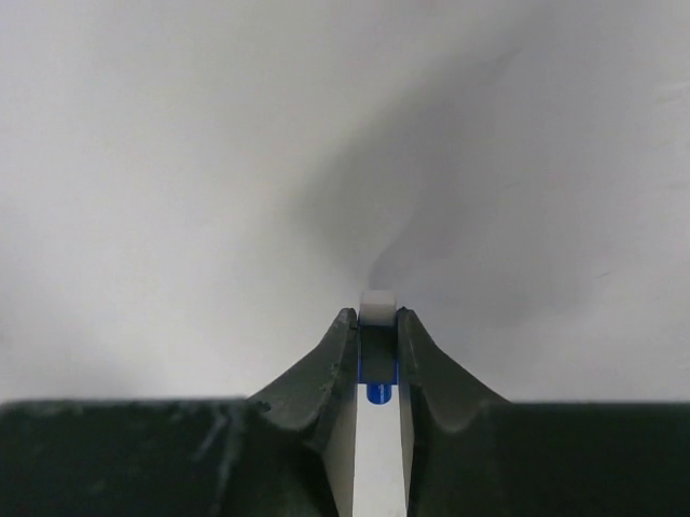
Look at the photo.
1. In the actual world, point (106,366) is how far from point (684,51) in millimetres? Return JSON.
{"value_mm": 288}
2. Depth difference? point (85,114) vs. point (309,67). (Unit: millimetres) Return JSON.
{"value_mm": 49}
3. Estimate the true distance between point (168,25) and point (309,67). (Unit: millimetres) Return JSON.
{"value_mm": 53}
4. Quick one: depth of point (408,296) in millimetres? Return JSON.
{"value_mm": 161}
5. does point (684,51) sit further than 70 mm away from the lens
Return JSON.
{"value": true}
